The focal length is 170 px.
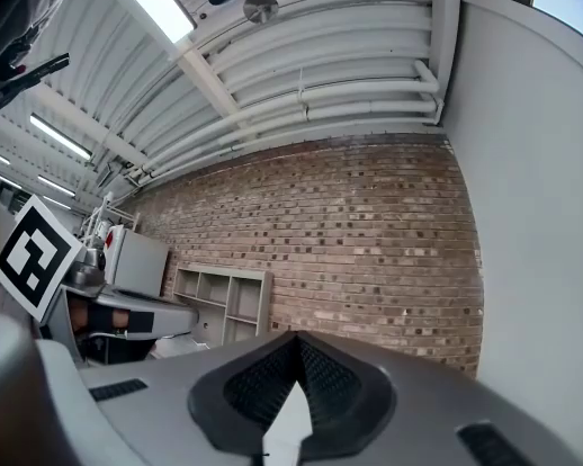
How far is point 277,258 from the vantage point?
118.3 cm

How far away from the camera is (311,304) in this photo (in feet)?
3.258

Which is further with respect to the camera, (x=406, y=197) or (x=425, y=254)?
(x=406, y=197)

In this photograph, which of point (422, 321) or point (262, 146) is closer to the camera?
point (422, 321)

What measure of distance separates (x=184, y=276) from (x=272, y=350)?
159.9cm

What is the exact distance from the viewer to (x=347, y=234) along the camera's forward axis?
3.513ft

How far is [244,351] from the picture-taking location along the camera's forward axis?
0.070 meters

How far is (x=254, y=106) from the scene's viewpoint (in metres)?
1.221

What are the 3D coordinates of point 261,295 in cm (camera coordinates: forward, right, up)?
(98.1, -18.2, -37.6)

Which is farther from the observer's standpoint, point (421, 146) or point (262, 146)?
point (262, 146)

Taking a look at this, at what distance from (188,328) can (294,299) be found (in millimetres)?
962

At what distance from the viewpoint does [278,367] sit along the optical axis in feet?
0.251

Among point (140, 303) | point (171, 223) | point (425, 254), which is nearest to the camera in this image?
point (140, 303)

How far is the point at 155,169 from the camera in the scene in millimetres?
2036

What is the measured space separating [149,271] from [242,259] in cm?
101.7

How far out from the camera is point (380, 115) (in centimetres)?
112.3

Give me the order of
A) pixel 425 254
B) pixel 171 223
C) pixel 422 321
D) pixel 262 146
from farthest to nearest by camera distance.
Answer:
pixel 171 223 → pixel 262 146 → pixel 425 254 → pixel 422 321

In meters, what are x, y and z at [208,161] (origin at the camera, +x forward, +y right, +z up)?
(1.911, -0.996, 0.878)

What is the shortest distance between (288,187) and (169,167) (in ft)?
5.583

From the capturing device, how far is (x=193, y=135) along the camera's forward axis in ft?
4.881

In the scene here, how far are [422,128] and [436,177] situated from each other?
1.781ft

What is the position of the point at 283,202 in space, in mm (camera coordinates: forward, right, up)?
(1337, -66, 244)

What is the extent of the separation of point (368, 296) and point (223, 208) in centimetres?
141.1
